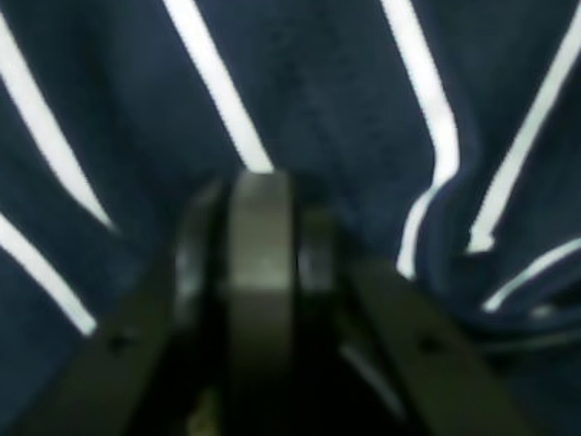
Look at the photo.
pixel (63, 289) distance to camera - 5 inches
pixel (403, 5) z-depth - 5 inches
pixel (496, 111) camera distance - 5 inches
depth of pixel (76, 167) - 5 inches
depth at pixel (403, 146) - 5 inches
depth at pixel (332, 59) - 5 inches
